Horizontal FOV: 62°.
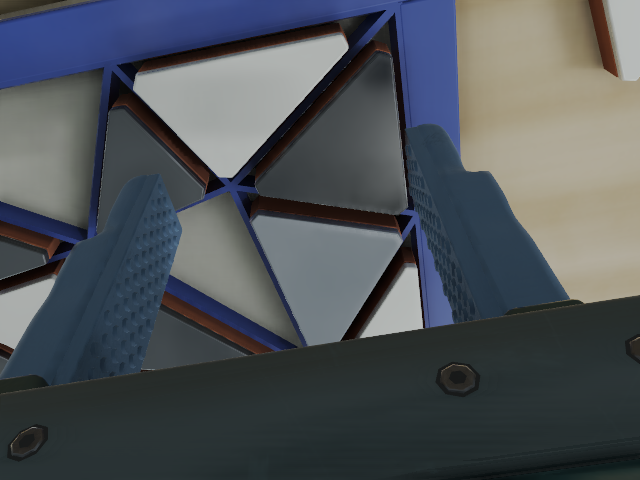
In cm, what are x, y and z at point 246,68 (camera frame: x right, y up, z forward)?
(-2.3, 5.4, 16.9)

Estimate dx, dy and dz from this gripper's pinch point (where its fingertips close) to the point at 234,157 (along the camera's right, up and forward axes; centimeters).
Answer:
(-2.1, 1.2, 3.5)

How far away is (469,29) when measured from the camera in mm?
193

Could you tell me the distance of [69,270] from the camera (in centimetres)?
11.5

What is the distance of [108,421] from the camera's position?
63 millimetres

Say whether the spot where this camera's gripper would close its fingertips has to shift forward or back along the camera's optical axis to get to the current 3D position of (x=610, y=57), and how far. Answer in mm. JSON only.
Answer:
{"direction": "forward", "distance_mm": 40}

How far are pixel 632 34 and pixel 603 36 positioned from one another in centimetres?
1.0

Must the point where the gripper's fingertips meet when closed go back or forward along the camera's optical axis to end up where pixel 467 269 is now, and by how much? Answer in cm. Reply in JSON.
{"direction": "back", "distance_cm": 5.8}

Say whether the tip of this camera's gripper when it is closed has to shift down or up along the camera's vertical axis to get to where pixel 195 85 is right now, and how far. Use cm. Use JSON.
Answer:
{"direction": "up", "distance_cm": 3.3}

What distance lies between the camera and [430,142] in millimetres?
132

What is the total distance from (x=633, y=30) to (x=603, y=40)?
1.2 centimetres

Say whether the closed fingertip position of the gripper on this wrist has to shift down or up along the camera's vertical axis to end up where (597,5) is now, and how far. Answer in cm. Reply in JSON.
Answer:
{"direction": "up", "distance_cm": 6.3}

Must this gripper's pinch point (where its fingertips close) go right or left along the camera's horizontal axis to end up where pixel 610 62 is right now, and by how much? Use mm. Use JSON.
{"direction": "right", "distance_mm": 114}

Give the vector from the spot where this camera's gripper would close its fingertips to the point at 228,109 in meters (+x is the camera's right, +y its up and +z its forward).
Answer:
(-0.021, 0.026, 0.025)

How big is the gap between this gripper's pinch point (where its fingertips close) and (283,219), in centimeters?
5.1

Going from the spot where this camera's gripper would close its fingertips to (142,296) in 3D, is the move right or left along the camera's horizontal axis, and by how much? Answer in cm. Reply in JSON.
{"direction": "left", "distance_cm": 3.1}

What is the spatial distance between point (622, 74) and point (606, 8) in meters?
0.03

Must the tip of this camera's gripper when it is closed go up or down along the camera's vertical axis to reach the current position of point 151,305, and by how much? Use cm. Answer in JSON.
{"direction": "down", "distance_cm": 3.2}

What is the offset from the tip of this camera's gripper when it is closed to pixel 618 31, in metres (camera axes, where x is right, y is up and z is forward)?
(0.110, 0.054, 0.029)

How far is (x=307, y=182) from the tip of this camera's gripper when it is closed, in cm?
4.2
